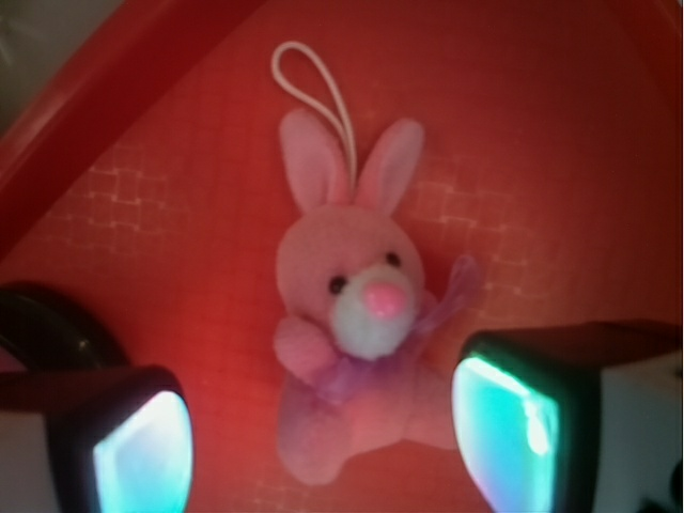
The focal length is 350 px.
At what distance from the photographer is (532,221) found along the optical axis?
0.093 metres

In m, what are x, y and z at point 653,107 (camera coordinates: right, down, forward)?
(0.090, -0.042, 0.085)

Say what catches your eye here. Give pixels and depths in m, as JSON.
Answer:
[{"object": "pink bunny", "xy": [359, 322], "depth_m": 0.065}]

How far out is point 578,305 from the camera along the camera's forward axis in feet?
0.314

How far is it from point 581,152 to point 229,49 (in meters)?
0.098

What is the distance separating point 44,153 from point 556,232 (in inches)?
5.52

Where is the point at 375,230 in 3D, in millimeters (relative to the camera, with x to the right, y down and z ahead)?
(11, -7, 75)

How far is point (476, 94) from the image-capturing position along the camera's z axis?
3.48 inches

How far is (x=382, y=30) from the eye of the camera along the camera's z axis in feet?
0.287

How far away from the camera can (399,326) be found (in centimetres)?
6.6

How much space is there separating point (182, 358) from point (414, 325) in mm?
73

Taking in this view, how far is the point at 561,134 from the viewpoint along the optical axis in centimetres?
8.9

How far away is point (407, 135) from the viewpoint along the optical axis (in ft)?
0.278

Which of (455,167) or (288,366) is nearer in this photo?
(288,366)

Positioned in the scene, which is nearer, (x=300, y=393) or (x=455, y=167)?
(x=300, y=393)

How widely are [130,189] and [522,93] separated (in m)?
0.110

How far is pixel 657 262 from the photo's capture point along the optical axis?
0.092m
